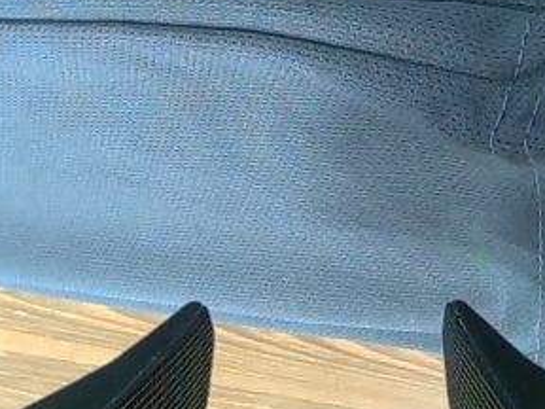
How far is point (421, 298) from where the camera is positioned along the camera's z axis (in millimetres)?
174

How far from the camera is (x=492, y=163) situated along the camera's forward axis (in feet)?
0.447

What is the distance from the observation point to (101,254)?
0.213 m

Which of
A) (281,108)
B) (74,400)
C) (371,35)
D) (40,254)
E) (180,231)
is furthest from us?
(40,254)

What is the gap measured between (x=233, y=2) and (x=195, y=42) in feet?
0.041

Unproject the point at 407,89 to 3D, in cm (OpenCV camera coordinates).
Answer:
(2.4, -2.0, 13.1)

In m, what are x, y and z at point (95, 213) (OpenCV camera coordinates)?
(-0.046, 0.002, 0.201)

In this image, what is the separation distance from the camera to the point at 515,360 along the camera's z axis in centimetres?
10.5

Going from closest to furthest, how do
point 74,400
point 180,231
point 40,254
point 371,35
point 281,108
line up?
point 74,400 < point 371,35 < point 281,108 < point 180,231 < point 40,254

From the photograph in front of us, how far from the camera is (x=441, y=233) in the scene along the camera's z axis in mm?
157

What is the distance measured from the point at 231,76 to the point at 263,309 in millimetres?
74

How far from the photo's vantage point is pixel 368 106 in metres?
0.138

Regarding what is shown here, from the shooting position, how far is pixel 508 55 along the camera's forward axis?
120 mm

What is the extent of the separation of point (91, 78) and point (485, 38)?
84mm

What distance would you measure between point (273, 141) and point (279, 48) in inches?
0.98

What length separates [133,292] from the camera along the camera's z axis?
0.216m

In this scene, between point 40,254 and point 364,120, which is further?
point 40,254

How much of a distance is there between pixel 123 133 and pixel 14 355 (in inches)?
6.99

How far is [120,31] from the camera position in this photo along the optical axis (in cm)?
14.9

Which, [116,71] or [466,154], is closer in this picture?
[466,154]

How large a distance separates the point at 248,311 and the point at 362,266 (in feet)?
0.136

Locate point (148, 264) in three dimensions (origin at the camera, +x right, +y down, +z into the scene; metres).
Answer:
(-0.033, 0.016, 0.206)

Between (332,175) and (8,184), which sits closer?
(332,175)
